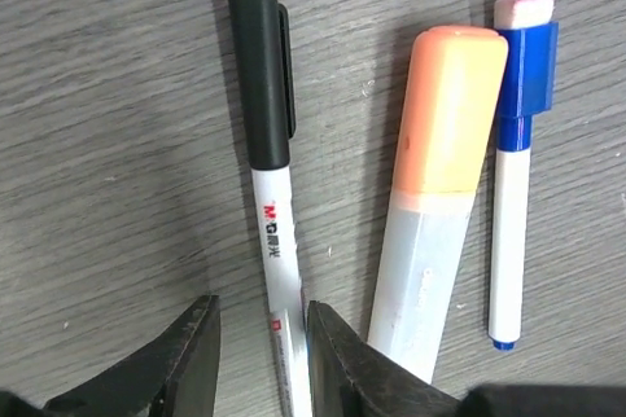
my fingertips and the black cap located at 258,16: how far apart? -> 78 millimetres
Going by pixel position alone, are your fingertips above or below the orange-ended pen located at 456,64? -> below
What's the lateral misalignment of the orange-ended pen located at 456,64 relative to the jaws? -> right 47 millimetres
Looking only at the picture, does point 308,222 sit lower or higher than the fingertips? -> higher
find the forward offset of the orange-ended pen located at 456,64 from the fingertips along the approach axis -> 29 millimetres
